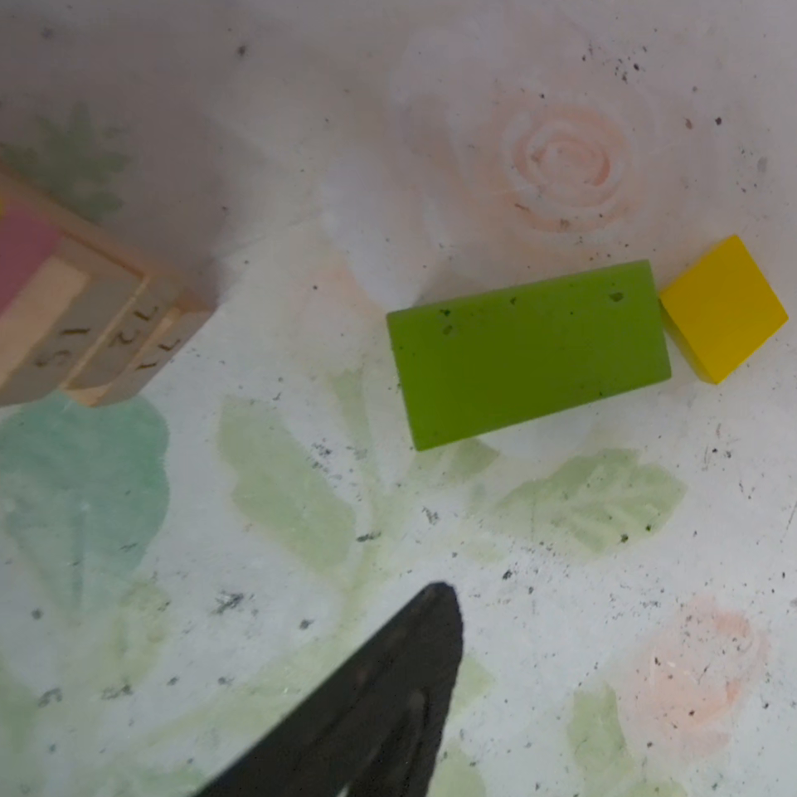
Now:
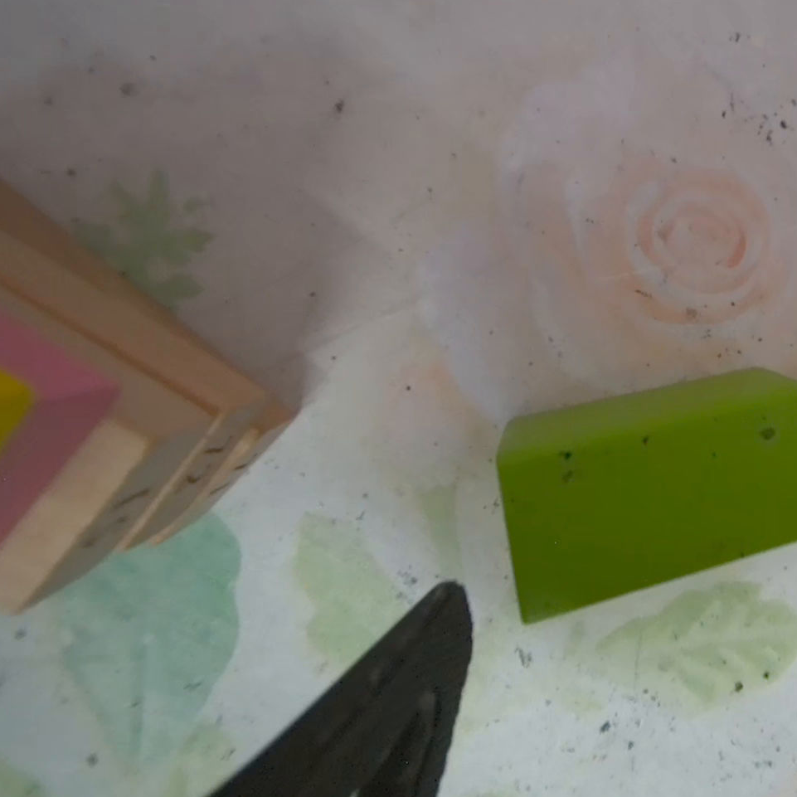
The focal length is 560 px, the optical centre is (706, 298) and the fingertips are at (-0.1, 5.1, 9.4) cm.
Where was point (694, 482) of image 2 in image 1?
[557, 336]
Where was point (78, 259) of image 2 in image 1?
[9, 172]
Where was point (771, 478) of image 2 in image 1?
[621, 332]
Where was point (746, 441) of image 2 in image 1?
[599, 303]
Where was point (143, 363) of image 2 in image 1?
[77, 236]
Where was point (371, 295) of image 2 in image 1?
[278, 208]
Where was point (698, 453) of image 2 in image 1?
[559, 312]
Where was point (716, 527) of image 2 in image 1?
[578, 373]
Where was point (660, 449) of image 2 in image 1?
[526, 309]
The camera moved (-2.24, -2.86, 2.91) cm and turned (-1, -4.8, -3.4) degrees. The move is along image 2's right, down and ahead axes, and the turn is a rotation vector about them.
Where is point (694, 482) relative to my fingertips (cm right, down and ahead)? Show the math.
Match in image 1: (557, 336)
Lens distortion: small
With the camera's turn undone = (557, 336) rotated by (1, 4.8, 3.4) degrees = (605, 318)
Shift in y = 318 - 482 = -164 px
Pixels from centre = 318 - 298 = 20 px
Depth = (focal length * move down - pixels from centre * move ahead) / shift = (560 * (-2.86) - 20 * 2.91) / (-164) = (-1601.6 - 58.2) / (-164) = -1659.8 / (-164) = 10.1 cm
Right of the camera ~ -0.2 cm
Down from the camera ~ 3.1 cm
Offset = (right, down, depth) - fingertips = (-0.2, 3.1, 10.1) - (-0.1, 5.1, 9.4) = (-0.1, -2.0, 0.7) cm
Is that point where the fingertips would close? no
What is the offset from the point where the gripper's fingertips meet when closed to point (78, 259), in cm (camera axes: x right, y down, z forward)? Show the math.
Match in image 1: (9, 172)
Lens distortion: small
With the camera's turn undone = (9, 172) rotated by (1, 4.8, 3.4) degrees = (123, 137)
Shift in y = 137 - 259 = -122 px
Pixels from centre = 137 - 298 = -161 px
Depth = (focal length * move down - pixels from centre * move ahead) / shift = (560 * (-2.86) - (-161) * 2.91) / (-122) = (-1601.6 - (-468.51)) / (-122) = -1133.09 / (-122) = 9.3 cm
Right of the camera = (x - centre x) * depth / focal length = (78 - 706) * 9.3 / 560 = -10.4 cm
Down from the camera = (y - centre y) * depth / focal length = (259 - 298) * 9.3 / 560 = -0.6 cm
Offset = (right, down, depth) - fingertips = (-10.4, -0.6, 9.3) - (-0.1, 5.1, 9.4) = (-10.3, -5.7, -0.1) cm
Is that point where the fingertips would close? no
